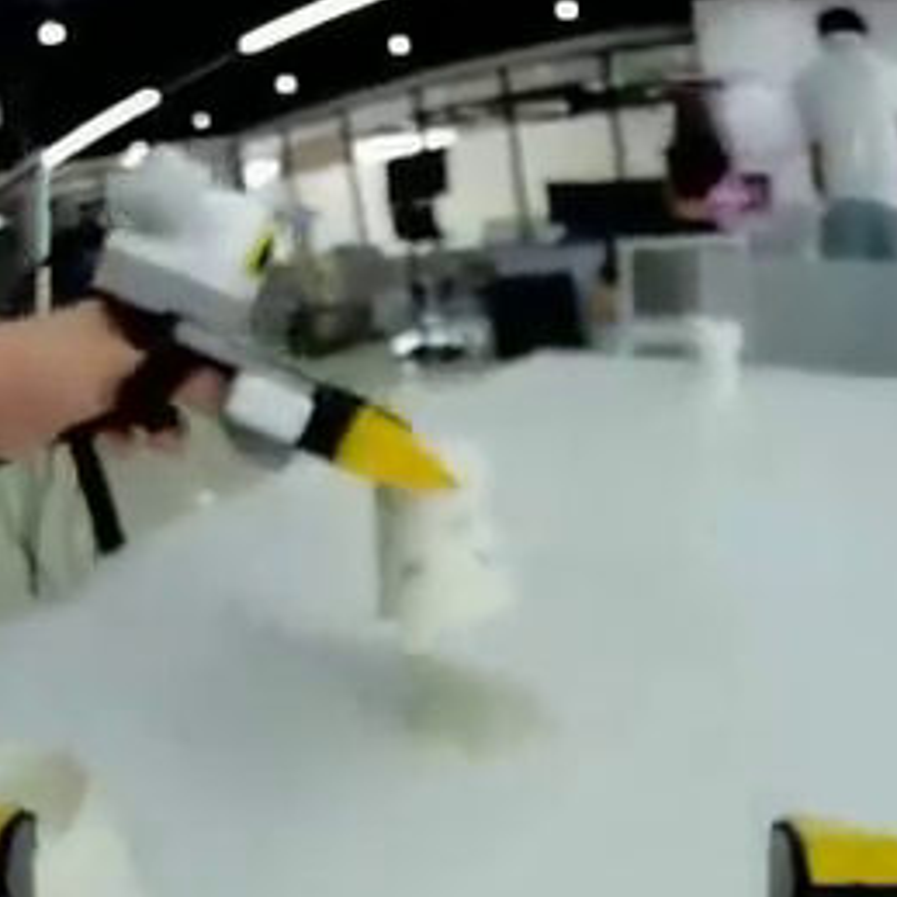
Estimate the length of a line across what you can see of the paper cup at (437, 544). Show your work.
Real size ≈ 5.6 cm
Edges: (378, 557), (497, 531)
Apparent size = √((497 - 378)² + (557 - 531)²) = 122 px
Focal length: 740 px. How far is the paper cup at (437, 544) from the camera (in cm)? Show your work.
Depth = focal length · real size / apparent size = 740 · 5.6 / 122 = 34.0 cm
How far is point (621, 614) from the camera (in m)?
0.469
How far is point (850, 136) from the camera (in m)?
1.800
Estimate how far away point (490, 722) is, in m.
0.391
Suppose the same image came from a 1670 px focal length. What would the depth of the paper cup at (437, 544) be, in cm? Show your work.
Depth = focal length · real size / apparent size = 1670 · 5.6 / 122 = 76.7 cm
